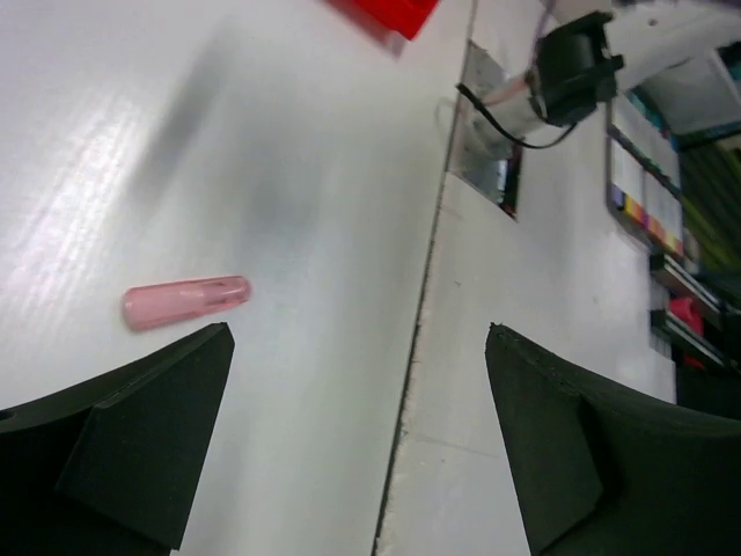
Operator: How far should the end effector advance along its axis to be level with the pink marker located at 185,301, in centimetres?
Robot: About 10.4 cm along the axis.
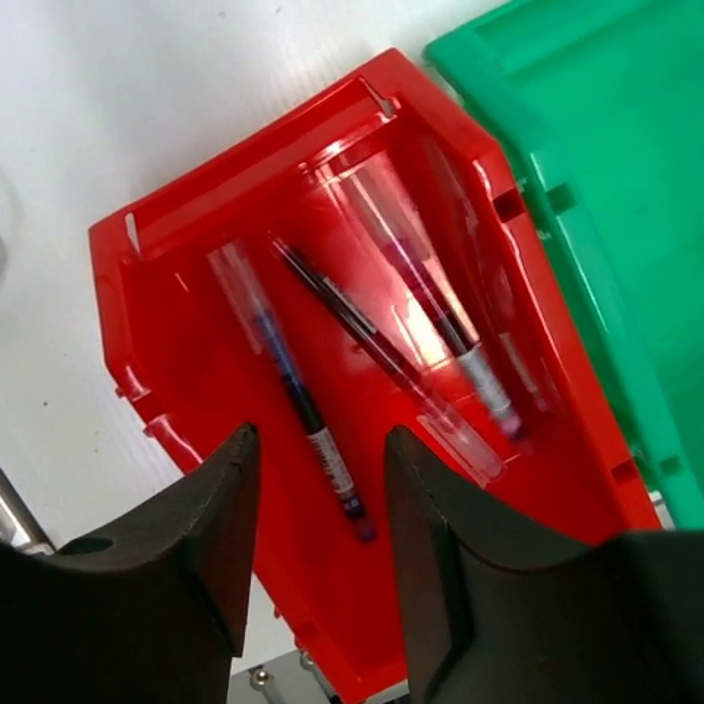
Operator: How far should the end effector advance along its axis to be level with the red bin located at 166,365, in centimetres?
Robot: About 3.2 cm along the axis.
